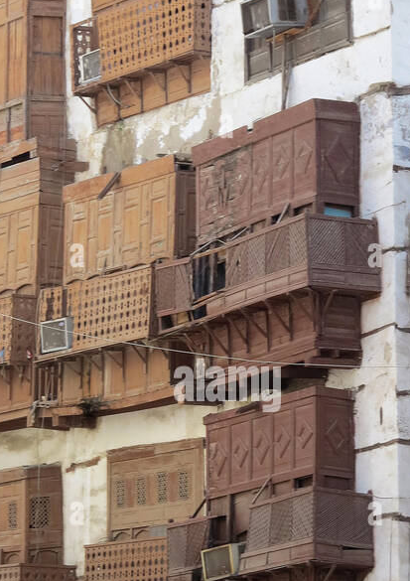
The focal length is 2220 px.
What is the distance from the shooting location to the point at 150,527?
34.2m

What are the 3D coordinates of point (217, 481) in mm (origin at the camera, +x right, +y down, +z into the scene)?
(187, 2763, 32108)

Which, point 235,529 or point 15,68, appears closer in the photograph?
point 235,529

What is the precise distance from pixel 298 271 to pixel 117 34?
291 inches

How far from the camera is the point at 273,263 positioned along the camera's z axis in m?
30.9

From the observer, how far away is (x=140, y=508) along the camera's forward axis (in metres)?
34.5

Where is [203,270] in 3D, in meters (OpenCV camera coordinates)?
(-0.03, -0.29, 32.71)

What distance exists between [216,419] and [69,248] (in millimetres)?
5022

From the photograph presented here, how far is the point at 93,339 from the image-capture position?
34.2m

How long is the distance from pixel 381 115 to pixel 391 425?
4376mm

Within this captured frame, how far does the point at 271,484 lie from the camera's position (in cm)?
3095

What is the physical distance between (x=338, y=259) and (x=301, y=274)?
0.55 meters

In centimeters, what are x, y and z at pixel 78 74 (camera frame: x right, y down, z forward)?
(-208, -355, 3701)

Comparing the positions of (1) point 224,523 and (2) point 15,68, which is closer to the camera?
(1) point 224,523

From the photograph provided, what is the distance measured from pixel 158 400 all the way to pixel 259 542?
4.08 meters

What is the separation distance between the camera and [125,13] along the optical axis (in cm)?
3600

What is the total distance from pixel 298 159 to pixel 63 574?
329 inches

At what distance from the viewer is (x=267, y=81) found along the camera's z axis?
33320 millimetres

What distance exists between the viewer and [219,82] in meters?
34.4

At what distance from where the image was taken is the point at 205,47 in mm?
34497
